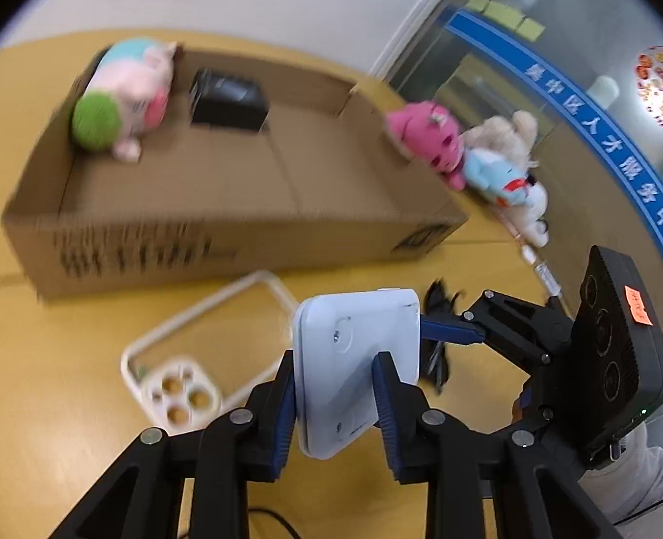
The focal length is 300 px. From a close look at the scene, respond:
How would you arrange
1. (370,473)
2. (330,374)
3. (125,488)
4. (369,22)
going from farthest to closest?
(369,22) > (370,473) > (330,374) > (125,488)

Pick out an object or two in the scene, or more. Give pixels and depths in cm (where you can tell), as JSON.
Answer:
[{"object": "yellow table", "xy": [41, 357]}, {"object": "cardboard box", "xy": [238, 215], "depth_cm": 17.6}]

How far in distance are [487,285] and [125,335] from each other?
0.477 meters

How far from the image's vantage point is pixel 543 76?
1.852 ft

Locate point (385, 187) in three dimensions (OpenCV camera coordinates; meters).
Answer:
(0.081, -0.125, 0.442)

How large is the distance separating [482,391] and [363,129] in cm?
43.3

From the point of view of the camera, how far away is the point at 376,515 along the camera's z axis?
0.583 ft

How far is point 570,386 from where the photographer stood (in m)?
0.117

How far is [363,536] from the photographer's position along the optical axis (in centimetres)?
16.3

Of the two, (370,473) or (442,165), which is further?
(442,165)

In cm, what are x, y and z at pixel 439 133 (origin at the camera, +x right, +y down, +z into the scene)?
(20.4, -26.1, 51.3)

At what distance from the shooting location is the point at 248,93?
0.347 metres

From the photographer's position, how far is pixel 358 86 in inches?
30.35

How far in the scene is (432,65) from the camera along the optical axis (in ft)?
2.861

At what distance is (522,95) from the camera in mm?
641

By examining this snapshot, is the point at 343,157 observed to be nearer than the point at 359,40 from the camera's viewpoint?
Yes

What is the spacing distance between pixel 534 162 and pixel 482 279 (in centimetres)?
47.6

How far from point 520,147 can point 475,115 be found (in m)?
0.273
